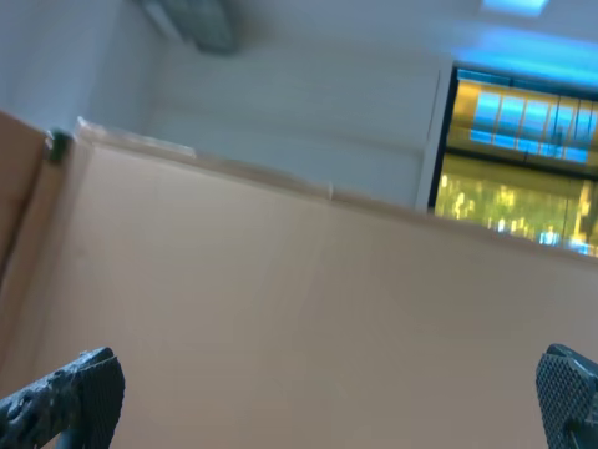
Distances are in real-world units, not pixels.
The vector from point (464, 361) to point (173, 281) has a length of 56.0 centimeters.
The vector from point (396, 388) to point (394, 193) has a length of 207.6 centimeters.
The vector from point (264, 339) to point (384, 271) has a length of 25.6 centimeters.
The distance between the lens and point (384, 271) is 75.3 centimeters.
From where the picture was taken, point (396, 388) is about 72.2 centimeters away.
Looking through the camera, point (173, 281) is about 78.4 centimeters away.
